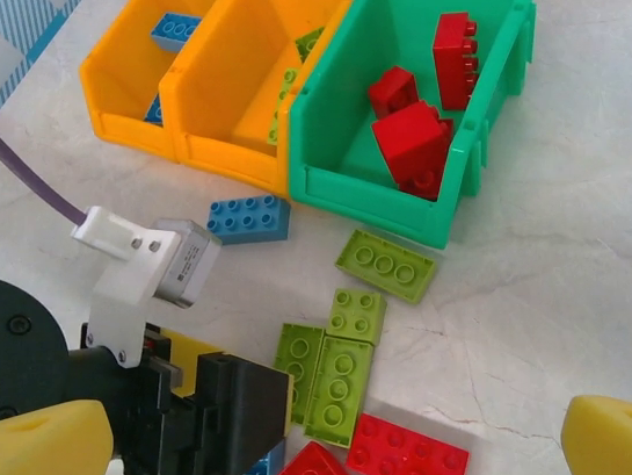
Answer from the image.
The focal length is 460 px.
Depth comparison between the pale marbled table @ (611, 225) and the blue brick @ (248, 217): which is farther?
The farther one is the blue brick.
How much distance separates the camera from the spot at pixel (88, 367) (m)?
Looks like 0.196 m.
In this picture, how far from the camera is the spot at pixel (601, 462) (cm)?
Somewhere near 7.9 cm.
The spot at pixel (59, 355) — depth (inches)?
Somewhere near 5.7 in.
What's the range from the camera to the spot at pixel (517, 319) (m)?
It's roughly 0.275 m from the lens.
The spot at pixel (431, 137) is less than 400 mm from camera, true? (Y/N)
Y.
